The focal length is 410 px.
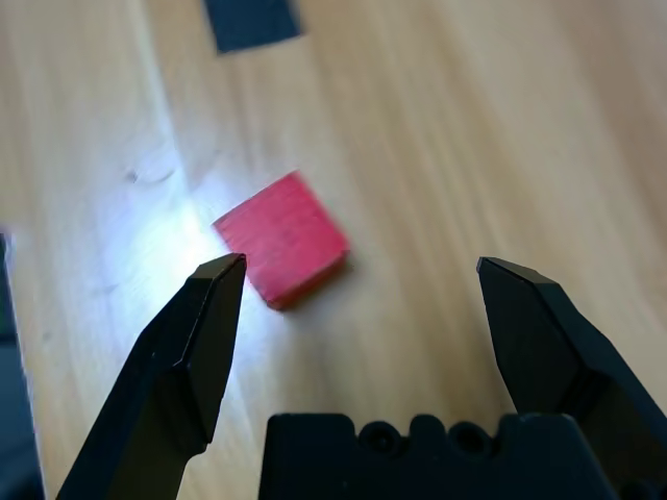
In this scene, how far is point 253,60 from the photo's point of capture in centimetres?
22.0

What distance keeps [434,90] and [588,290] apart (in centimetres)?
12.4

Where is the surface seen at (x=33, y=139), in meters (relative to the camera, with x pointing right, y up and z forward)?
(-0.149, 0.056, 0.206)

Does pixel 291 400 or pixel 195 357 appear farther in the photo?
pixel 291 400

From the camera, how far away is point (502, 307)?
115mm

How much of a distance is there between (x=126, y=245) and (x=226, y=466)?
0.109 meters

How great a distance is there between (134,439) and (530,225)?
18.8 cm

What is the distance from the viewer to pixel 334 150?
8.14 inches

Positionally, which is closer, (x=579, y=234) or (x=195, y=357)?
(x=195, y=357)

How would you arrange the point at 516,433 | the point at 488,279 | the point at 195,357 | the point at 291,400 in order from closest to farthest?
the point at 516,433, the point at 195,357, the point at 488,279, the point at 291,400

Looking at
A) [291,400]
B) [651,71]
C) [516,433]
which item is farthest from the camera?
[651,71]

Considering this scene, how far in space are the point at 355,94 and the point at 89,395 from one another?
0.624 ft

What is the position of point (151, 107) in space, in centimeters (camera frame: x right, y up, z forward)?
(-9.2, 7.4, 21.2)

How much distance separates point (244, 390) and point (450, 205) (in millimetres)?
128

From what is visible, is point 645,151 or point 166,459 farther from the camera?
point 645,151

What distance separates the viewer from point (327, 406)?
176mm

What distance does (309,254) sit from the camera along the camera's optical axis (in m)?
0.167

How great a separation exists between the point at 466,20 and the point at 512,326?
19.2 cm

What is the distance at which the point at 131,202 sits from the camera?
199 mm

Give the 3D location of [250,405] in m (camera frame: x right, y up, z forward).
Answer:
(-0.033, -0.067, 0.176)

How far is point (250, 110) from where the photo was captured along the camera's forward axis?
21.2cm

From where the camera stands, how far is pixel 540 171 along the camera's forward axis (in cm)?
20.4

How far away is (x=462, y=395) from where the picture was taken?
177 millimetres
